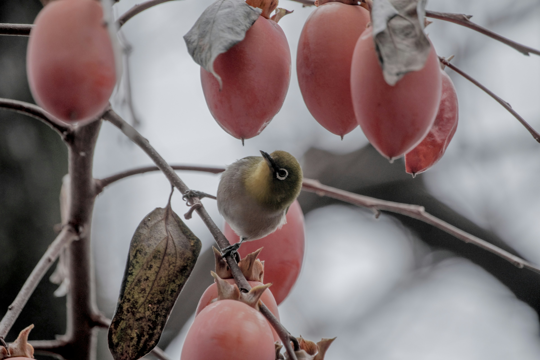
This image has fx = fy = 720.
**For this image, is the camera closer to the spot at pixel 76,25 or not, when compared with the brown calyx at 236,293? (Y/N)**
Y

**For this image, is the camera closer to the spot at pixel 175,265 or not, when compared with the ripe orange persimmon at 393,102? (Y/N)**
N

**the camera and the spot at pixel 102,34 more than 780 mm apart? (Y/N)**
N

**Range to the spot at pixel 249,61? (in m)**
Around 0.400 m.

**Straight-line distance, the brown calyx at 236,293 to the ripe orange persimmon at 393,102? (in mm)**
My estimate is 134 mm.

